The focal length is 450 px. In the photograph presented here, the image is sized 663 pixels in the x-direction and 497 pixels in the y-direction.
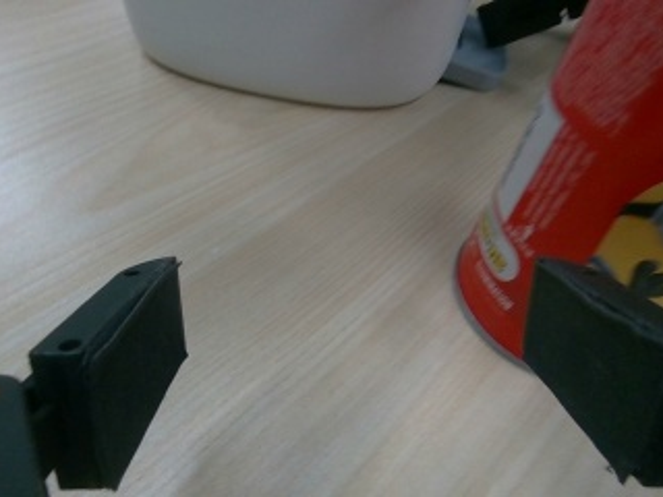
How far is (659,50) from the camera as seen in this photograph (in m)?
0.086

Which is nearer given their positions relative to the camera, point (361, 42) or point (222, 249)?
point (222, 249)

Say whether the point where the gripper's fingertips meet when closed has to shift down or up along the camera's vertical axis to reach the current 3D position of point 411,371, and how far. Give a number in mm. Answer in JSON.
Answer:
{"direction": "down", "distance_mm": 33}

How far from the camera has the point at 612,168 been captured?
0.332ft

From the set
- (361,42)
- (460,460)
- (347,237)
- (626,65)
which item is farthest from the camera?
(361,42)

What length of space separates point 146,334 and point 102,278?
92 mm

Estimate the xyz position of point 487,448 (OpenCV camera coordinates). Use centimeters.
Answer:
(4.6, 5.8, 13.2)

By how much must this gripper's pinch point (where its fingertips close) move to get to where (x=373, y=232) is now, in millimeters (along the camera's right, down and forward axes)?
(10, -13, 69)

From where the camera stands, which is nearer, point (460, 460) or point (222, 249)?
point (460, 460)

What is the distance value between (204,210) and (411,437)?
0.114 m

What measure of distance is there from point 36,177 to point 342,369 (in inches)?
5.88

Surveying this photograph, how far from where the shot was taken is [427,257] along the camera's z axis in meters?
0.176

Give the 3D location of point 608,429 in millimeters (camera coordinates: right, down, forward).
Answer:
(44, 29, 73)

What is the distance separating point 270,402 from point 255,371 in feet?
0.036

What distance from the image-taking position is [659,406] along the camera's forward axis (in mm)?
64

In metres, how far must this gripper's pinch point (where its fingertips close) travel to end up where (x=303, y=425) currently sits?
0.051

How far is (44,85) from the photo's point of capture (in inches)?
8.74

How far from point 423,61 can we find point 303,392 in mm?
165

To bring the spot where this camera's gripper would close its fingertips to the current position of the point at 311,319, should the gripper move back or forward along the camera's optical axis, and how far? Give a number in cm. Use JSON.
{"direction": "forward", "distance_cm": 4.0}

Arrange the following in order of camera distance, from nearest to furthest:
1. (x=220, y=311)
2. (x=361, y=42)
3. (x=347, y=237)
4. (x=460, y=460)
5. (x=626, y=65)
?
(x=626, y=65) < (x=460, y=460) < (x=220, y=311) < (x=347, y=237) < (x=361, y=42)

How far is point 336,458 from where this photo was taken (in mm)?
125

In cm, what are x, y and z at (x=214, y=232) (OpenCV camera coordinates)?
(-4.6, -0.6, 17.3)

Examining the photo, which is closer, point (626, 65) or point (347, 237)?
point (626, 65)

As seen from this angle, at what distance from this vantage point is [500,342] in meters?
0.151

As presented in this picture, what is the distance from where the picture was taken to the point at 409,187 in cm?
20.1

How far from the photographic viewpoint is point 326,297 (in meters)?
0.159

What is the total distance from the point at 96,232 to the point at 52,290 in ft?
0.090
